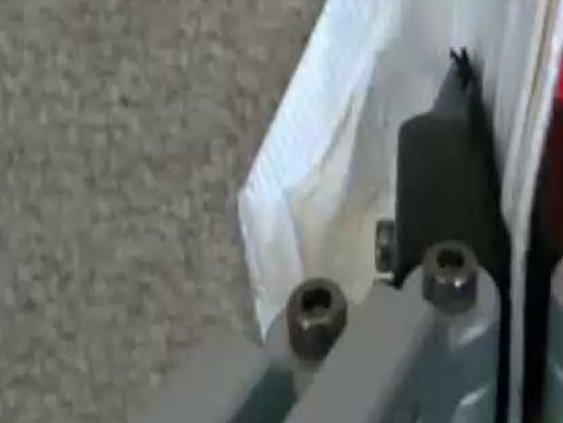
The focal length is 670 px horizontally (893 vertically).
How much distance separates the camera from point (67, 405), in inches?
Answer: about 5.8 in
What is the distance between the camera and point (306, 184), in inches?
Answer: about 5.4 in
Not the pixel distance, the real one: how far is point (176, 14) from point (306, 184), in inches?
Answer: about 1.4 in
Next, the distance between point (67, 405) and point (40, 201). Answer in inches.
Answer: about 1.2 in
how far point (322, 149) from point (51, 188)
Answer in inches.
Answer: about 2.1 in
